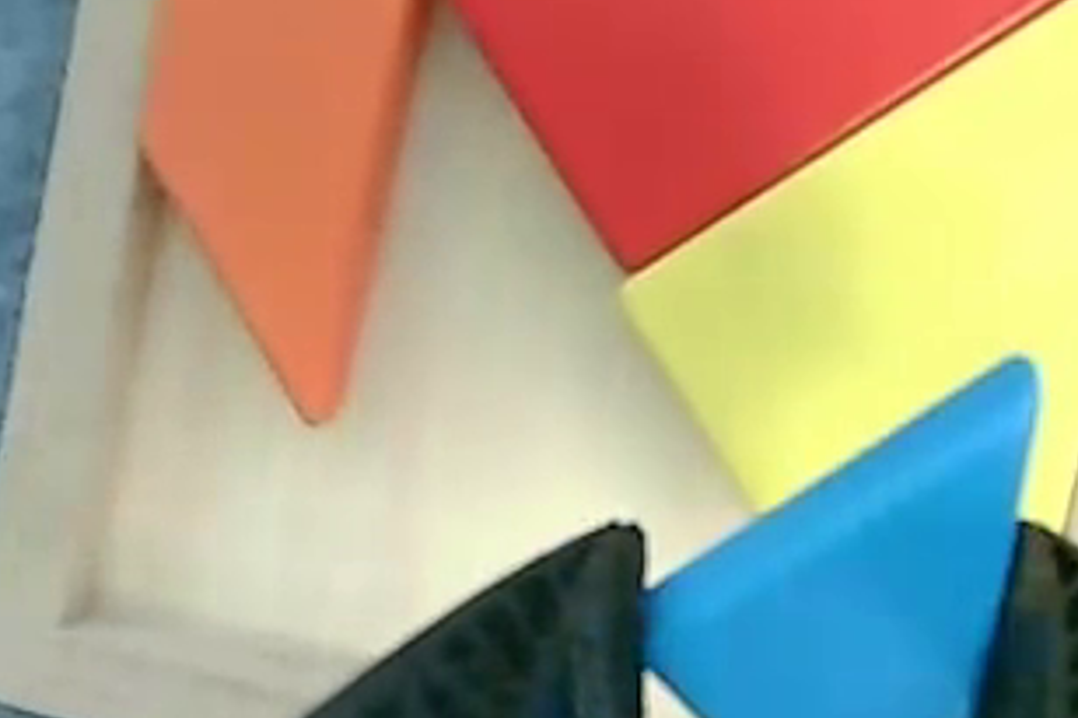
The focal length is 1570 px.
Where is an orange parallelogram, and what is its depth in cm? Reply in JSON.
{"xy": [285, 85], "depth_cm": 16.3}
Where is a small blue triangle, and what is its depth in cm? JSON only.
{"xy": [862, 576], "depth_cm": 11.2}
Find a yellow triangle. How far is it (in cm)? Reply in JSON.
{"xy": [950, 264], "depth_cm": 15.8}
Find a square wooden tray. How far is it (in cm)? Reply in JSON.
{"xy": [50, 495], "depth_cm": 17.1}
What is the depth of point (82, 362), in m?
0.17
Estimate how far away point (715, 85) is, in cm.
15.8
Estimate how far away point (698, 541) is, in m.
0.17
